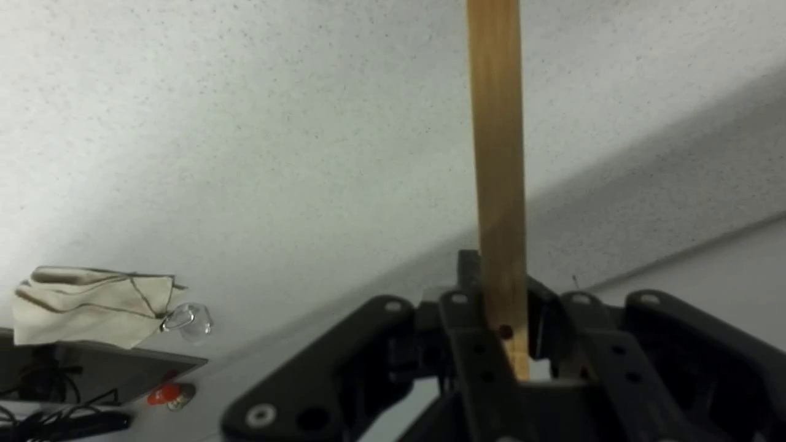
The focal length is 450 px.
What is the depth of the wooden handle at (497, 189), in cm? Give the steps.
Physical span: about 1.2 cm
Edges: (477, 190), (523, 188)
Apparent span = sqrt((523 - 477)^2 + (190 - 188)^2) = 46 px
Depth = focal length * physical span / apparent span = 450 * 1.2 / 46 = 11.7 cm
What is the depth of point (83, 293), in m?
0.502
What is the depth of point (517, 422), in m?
0.075
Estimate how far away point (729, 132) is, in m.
0.435
